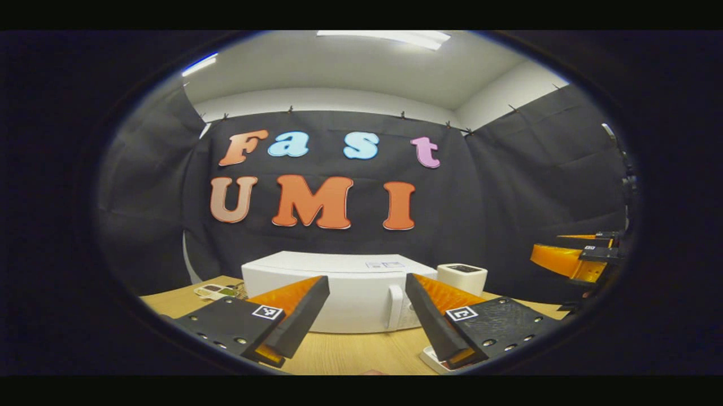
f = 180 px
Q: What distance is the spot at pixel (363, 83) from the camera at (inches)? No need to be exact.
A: 62 inches
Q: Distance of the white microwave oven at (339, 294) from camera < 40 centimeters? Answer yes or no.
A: yes
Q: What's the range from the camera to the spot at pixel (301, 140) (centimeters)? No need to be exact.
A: 106 centimeters
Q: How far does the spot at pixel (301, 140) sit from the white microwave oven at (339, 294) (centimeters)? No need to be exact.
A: 106 centimeters
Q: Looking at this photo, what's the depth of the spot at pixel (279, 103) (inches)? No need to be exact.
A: 53 inches
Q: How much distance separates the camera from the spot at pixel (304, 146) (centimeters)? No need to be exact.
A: 103 centimeters
